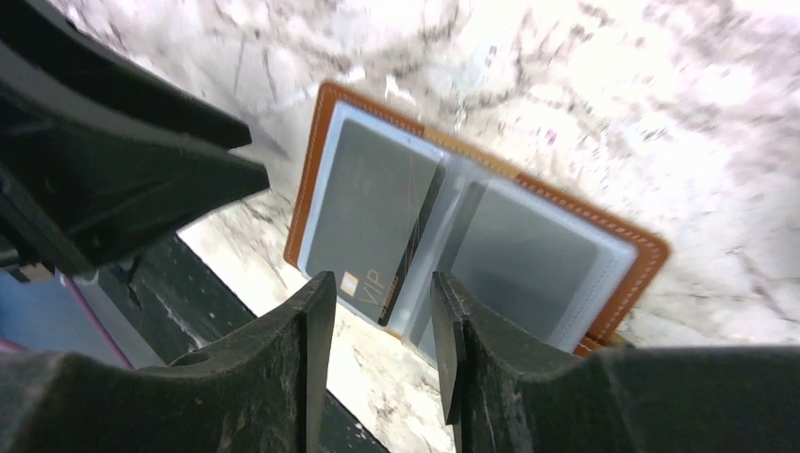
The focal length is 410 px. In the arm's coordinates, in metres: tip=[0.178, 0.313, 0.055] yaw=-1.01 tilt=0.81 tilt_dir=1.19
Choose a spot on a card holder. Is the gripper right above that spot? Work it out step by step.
Card holder: at (415, 207)
Going straight down, the gripper lands at: (424, 256)
Gap right in the picture ~ -0.005 m
Gap up in the picture ~ 0.021 m
Picture right, in the arm's axes = (cos(yaw), sin(yaw)) = (cos(-1.01), sin(-1.01)) = (0.532, -0.847)
Picture up, in the arm's axes = (-sin(yaw), cos(yaw)) = (0.847, 0.532)
Move = gap right * picture right + gap up * picture up = -0.005 * (0.532, -0.847) + 0.021 * (0.847, 0.532) = (0.015, 0.015) m
New position = tip + move = (0.178, 0.313) + (0.015, 0.015) = (0.193, 0.328) m
Length of the move = sqrt(0.015**2 + 0.015**2) = 0.021 m
Lined up (within 0.02 m)? 0.021 >= 0.02, so no
